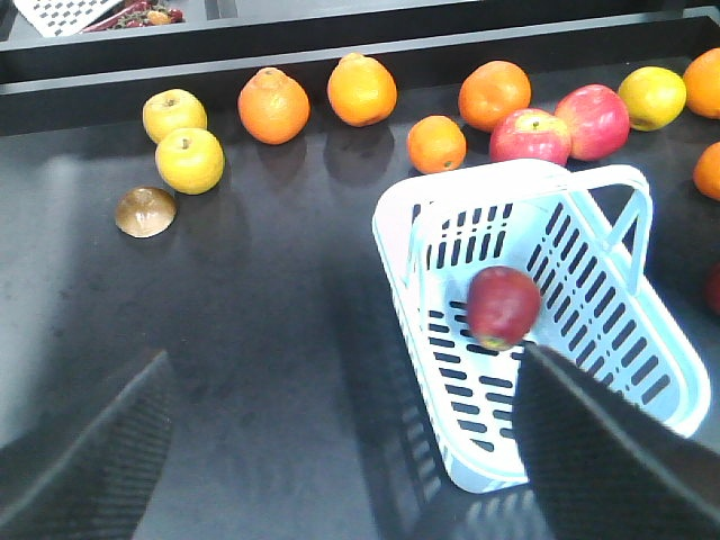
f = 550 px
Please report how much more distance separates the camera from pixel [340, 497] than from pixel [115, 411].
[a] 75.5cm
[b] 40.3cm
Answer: b
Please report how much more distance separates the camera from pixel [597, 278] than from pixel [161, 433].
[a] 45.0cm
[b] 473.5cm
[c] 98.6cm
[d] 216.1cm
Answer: a
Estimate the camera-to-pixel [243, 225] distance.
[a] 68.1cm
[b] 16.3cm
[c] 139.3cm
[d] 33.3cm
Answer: a
